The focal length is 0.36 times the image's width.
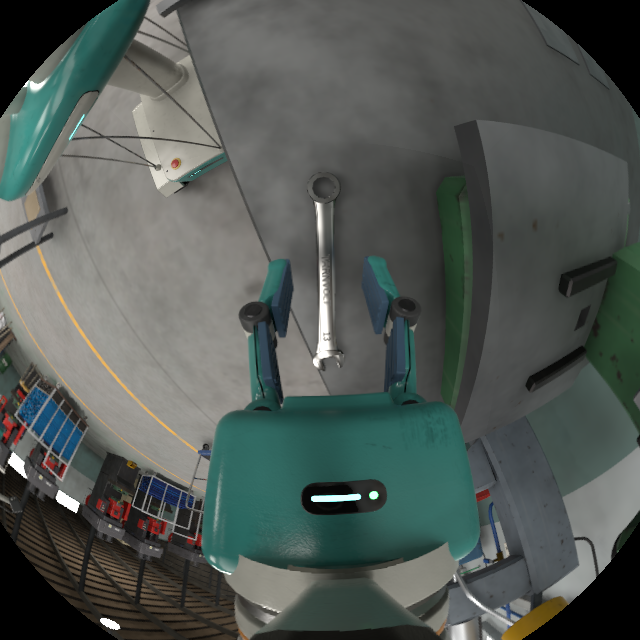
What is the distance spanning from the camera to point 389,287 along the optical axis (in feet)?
0.365

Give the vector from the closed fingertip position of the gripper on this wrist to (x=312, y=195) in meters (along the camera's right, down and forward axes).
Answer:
(-0.010, -0.058, -0.005)

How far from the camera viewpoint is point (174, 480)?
3.797 meters

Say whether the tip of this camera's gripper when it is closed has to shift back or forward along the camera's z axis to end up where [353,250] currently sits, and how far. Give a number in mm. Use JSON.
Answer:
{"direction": "forward", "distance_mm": 25}

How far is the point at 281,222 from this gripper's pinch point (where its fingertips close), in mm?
59

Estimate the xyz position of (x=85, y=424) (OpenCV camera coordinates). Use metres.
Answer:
(-4.399, 1.960, 2.292)

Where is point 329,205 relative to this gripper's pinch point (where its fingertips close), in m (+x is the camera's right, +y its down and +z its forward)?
(0.001, -0.054, 0.001)

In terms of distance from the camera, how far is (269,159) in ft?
0.403

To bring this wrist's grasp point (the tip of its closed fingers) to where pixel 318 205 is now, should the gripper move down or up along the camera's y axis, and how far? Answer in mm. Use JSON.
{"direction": "up", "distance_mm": 54}

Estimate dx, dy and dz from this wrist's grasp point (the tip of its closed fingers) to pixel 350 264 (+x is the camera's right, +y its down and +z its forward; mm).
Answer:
(18, -21, 31)

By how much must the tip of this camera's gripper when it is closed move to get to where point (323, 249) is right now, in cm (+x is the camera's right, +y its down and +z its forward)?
(-0.2, -2.8, 1.8)

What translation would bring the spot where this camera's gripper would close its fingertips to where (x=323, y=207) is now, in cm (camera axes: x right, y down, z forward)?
(-0.3, -5.3, 0.2)

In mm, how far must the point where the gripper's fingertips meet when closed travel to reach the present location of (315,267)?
38

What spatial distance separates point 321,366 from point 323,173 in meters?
0.165

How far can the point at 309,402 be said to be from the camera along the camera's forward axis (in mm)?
62

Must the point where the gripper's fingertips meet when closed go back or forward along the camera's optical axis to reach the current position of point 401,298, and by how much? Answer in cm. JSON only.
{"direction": "back", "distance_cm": 3.0}

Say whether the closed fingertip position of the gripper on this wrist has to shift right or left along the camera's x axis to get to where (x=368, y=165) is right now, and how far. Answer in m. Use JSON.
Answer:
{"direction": "right", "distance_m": 0.027}

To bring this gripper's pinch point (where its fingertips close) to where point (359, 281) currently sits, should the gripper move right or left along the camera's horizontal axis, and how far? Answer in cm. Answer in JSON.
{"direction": "right", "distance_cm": 2.6}
